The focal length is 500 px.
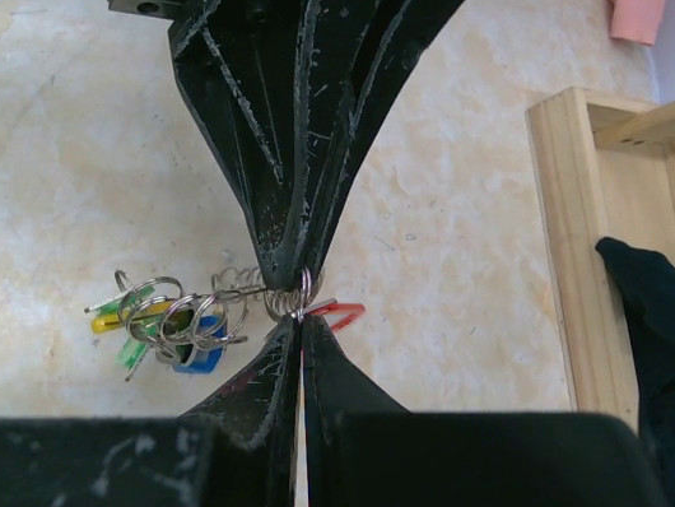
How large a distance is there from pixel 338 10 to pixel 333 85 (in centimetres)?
1.9

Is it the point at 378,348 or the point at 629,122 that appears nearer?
the point at 378,348

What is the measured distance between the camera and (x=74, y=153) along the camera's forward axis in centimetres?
27.6

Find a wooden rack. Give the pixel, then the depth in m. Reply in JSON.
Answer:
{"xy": [563, 241], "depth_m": 0.446}

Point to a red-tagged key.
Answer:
(341, 316)

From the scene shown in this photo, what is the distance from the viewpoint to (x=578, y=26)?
0.554 meters

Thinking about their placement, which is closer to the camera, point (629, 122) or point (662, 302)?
point (662, 302)

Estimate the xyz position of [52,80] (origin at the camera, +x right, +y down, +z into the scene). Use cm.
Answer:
(-16.2, -9.8, 27.6)

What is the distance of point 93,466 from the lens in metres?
0.031

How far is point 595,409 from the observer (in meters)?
0.421

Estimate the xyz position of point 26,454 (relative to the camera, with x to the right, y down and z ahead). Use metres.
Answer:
(-0.020, 0.013, 0.031)

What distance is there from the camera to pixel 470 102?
1.458 ft

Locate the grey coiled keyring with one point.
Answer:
(240, 289)

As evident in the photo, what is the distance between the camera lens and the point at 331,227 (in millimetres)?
150

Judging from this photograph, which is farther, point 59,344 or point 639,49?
point 639,49

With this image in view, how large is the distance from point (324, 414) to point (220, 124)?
0.111m

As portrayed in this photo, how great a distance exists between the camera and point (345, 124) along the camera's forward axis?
0.133 metres

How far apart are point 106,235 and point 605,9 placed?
0.605 m

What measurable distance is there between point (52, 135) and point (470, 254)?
1.016 feet

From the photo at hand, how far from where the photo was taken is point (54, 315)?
256 millimetres
